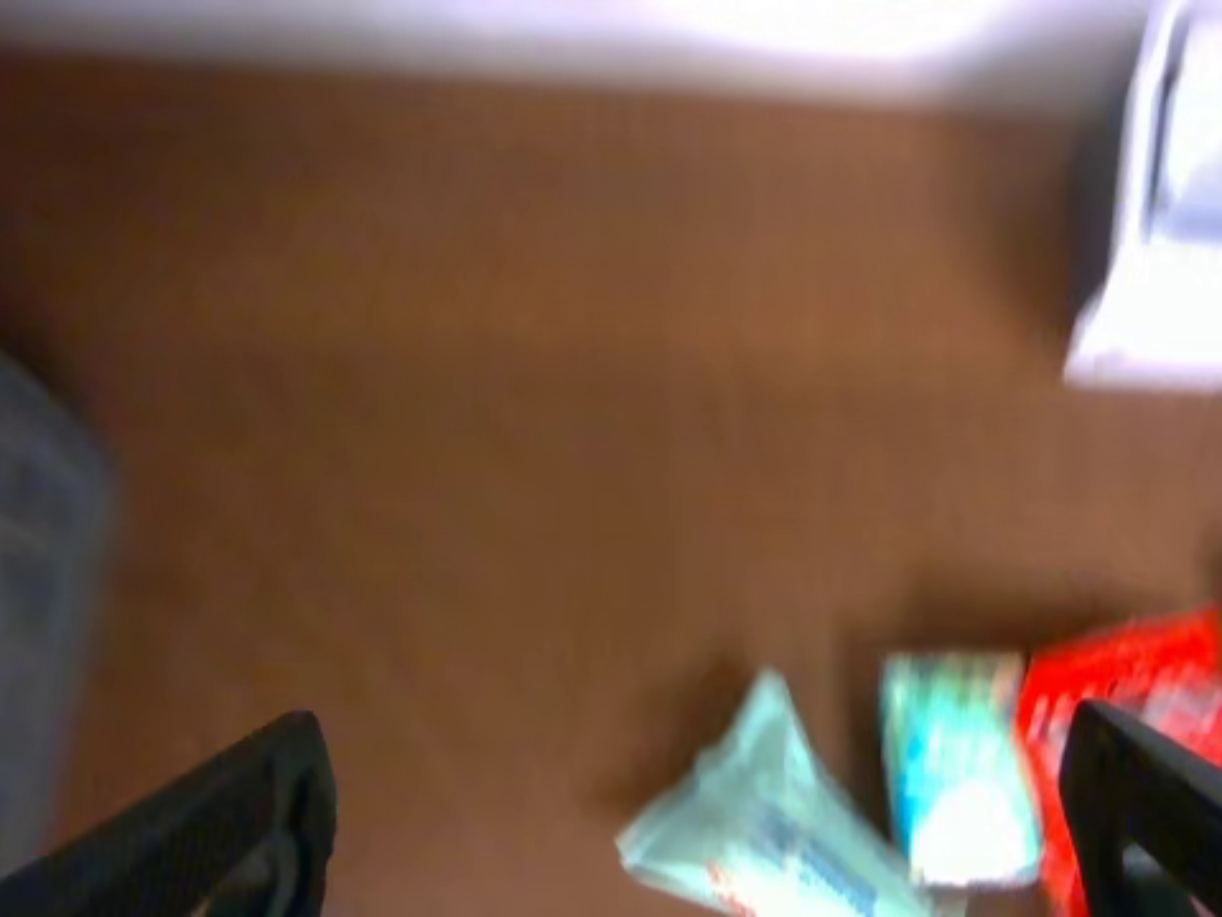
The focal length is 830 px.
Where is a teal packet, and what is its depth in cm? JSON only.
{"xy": [950, 752], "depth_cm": 30.4}
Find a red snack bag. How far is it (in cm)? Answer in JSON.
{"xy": [1154, 666], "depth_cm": 31.6}
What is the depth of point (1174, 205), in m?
0.31
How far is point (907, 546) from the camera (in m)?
0.35
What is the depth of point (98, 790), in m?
0.33
